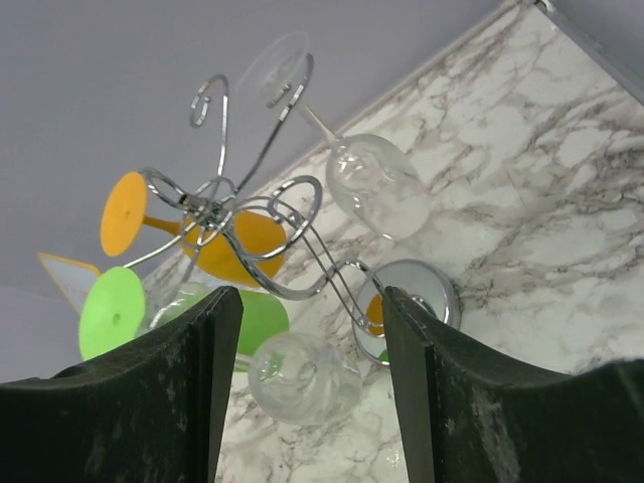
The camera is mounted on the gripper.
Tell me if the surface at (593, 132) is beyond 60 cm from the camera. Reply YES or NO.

NO

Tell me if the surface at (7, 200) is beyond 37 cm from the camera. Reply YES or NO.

YES

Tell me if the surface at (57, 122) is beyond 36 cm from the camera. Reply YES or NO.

YES

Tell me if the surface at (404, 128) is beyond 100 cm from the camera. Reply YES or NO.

NO

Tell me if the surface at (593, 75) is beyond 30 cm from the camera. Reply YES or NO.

YES

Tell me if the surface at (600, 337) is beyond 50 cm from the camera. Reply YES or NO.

NO

